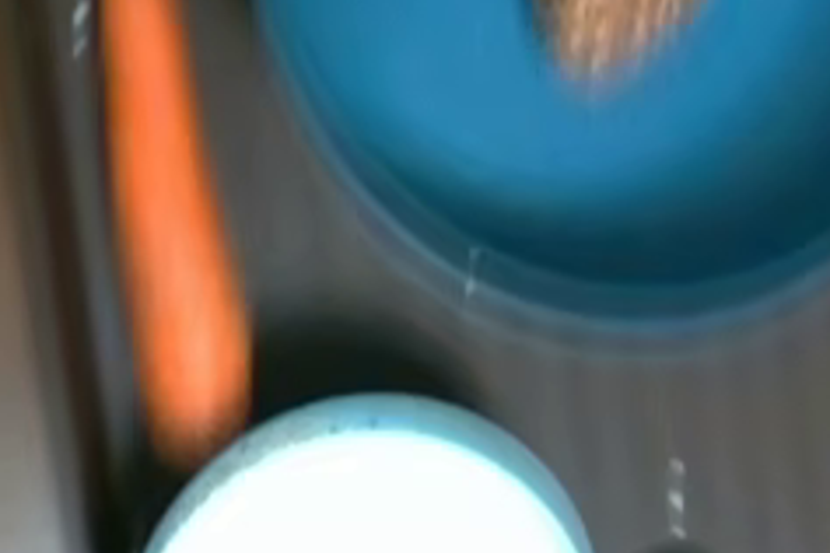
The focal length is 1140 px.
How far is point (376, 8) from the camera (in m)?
0.32
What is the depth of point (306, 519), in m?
0.28
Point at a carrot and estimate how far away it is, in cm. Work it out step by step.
Position in the image: (180, 274)
Edges: (112, 197), (212, 179)
Apparent size = √((212 - 112)² + (197 - 179)²) = 102 px
Physical size ≈ 2.6 cm
Distance from the camera = focal length × physical size / apparent size = 1140 × 2.6 / 102 = 29.1 cm
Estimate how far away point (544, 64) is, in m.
0.33
